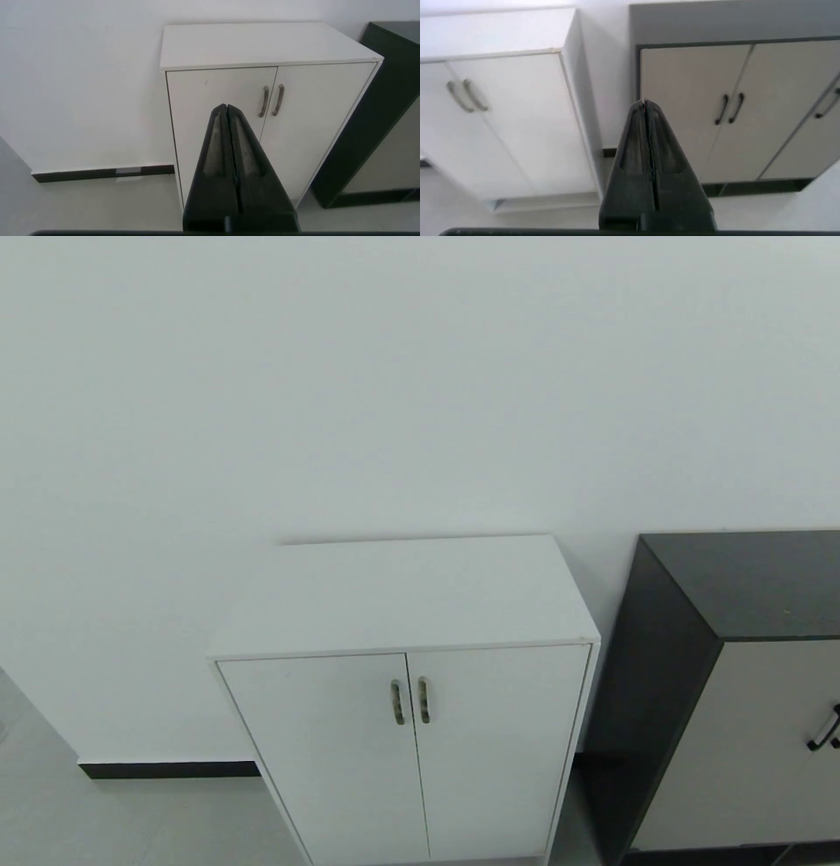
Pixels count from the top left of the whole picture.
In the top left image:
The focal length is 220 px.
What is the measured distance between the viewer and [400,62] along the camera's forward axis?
575mm

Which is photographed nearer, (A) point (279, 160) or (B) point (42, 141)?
(A) point (279, 160)

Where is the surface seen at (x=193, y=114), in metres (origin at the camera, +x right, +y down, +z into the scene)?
(-0.040, -0.017, 0.503)

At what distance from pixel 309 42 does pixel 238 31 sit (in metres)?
0.19

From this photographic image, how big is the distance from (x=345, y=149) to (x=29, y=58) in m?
1.09

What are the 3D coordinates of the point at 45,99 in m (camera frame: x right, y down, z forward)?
(-0.564, -0.076, 0.722)

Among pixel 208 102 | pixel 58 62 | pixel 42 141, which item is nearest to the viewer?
pixel 208 102

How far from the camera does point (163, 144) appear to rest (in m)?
0.93

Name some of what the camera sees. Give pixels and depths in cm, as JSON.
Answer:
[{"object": "white cabinet", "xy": [308, 118], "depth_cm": 56.7}]

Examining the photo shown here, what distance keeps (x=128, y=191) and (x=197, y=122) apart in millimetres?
664

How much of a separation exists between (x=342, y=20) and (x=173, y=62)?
56.7 centimetres

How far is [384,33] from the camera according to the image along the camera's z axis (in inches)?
24.19

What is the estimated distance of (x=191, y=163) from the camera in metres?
0.62

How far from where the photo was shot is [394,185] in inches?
33.54

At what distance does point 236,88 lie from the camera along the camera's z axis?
1.537 feet

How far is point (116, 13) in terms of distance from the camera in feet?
1.89

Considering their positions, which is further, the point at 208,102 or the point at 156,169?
the point at 156,169

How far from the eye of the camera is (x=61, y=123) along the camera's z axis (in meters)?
0.80
